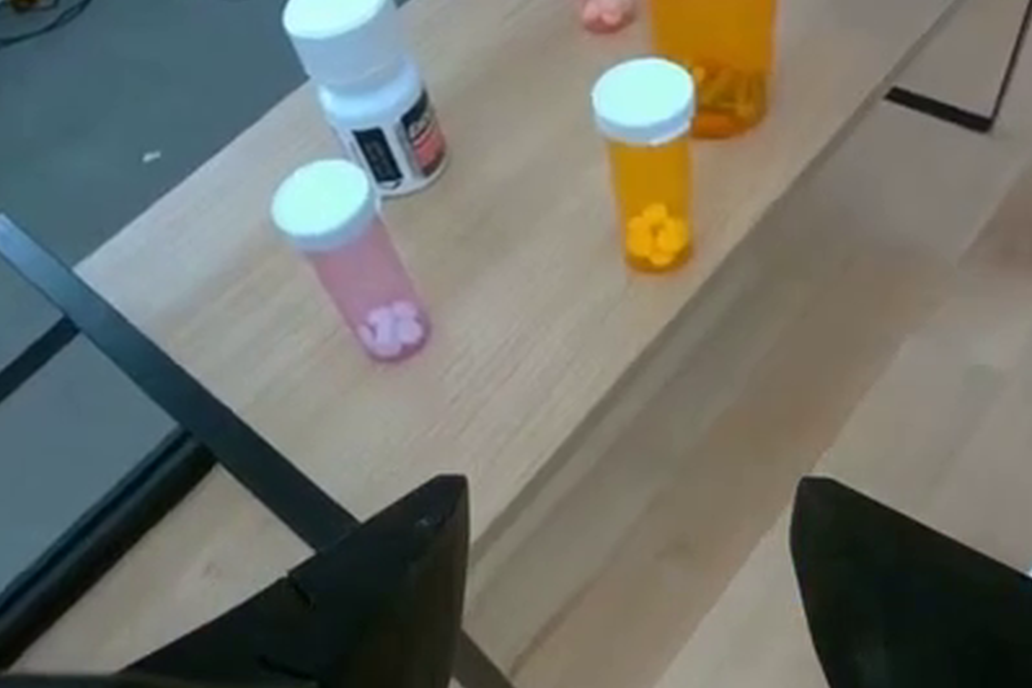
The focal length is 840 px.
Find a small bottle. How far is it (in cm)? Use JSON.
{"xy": [345, 29], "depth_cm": 24.5}
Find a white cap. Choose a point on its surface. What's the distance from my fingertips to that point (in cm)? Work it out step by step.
Where the fingertips would meet: pixel (628, 529), depth ≈ 11.0 cm
White cap: pixel (642, 89), depth ≈ 21.7 cm
Forward = object depth - fingertip depth = 21.7 - 11.0 = 10.7 cm
Right of the fingertips ≈ 1.4 cm
Down from the fingertips ≈ -9.5 cm
Distance = √(forward² + right² + down²) = √(10.7² + 1.4² + (-9.5)²) = 14.4 cm
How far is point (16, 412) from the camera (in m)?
1.461
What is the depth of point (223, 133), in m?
1.767
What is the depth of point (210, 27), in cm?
200.0
